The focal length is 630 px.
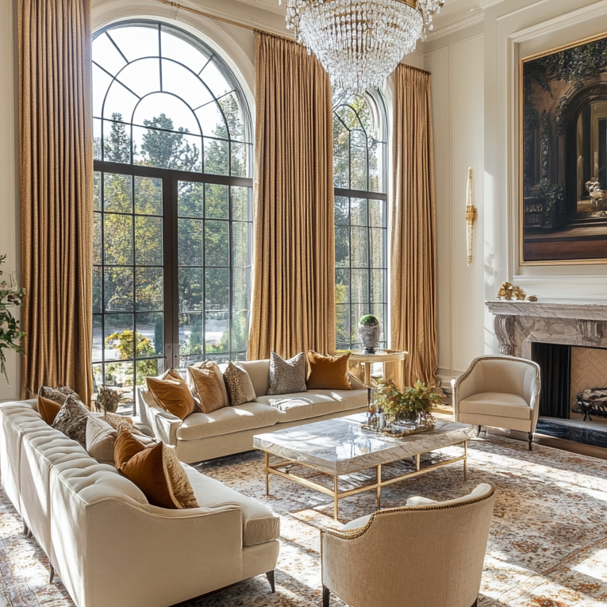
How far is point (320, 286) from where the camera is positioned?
776 centimetres

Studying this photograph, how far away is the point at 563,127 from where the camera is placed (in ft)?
22.1

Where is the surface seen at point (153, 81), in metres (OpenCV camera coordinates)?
(-1.63, -2.41, 6.76)

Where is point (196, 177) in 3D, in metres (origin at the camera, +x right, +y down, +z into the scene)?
(-1.20, -1.42, 7.04)

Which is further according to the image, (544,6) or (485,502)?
(544,6)

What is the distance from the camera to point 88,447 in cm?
342

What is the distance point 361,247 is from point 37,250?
425cm

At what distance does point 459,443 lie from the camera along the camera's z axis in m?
4.76

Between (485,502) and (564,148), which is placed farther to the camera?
(564,148)

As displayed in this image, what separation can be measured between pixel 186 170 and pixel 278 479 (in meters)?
3.61

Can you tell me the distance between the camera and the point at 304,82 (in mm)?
7620

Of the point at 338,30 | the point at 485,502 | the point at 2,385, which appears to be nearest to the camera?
the point at 485,502

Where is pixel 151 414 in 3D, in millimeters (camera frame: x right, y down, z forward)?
(-1270, 927, 5408)

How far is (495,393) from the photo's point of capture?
629cm

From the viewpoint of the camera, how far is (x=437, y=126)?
8689 mm

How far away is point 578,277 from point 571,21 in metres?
2.80

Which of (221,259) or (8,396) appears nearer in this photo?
(8,396)

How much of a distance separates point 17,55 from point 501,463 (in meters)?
5.68

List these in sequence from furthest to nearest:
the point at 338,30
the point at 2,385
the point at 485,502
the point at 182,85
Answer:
the point at 182,85
the point at 2,385
the point at 338,30
the point at 485,502

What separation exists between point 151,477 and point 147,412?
8.79ft

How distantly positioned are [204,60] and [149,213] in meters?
1.92

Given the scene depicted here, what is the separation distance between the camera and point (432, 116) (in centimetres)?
874

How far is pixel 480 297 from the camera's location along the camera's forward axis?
8143 millimetres
